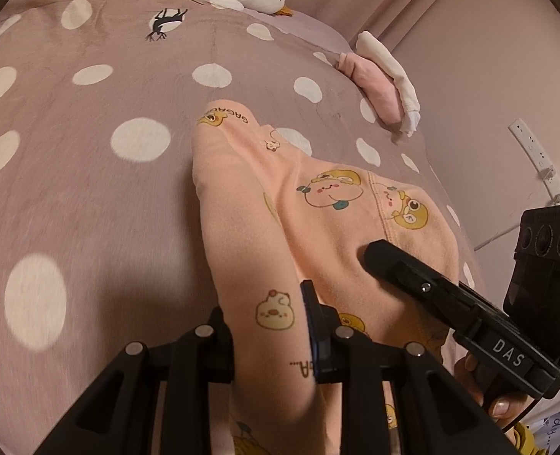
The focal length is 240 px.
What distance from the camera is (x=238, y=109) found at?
15.2cm

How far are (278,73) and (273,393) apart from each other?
1.596 ft

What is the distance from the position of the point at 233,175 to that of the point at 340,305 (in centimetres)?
8.9

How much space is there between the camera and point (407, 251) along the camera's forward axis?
0.14 m

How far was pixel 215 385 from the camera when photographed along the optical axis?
0.13m

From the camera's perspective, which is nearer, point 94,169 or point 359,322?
point 359,322

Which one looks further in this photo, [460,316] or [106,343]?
[106,343]

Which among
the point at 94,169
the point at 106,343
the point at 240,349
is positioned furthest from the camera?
the point at 94,169

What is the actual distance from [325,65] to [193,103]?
0.38 meters

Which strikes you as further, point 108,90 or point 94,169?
point 108,90

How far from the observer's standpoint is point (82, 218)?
5.43 inches

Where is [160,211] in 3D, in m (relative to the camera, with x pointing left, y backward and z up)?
(0.099, -0.178, 0.013)

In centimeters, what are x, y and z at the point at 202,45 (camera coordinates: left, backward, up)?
(13.7, -31.3, 32.8)

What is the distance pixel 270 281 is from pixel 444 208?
626 millimetres

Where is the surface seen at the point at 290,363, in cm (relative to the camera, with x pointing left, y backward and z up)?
(-0.3, -6.5, -4.3)

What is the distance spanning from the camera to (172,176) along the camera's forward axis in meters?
0.20

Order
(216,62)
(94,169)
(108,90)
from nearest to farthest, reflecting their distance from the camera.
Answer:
(94,169)
(108,90)
(216,62)

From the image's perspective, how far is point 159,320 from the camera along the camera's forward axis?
5.38 inches

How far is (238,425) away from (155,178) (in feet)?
0.65

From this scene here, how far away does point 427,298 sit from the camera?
0.324 ft

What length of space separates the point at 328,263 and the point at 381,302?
39 millimetres

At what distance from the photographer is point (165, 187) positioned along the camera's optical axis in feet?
0.63

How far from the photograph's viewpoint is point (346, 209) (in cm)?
14.7
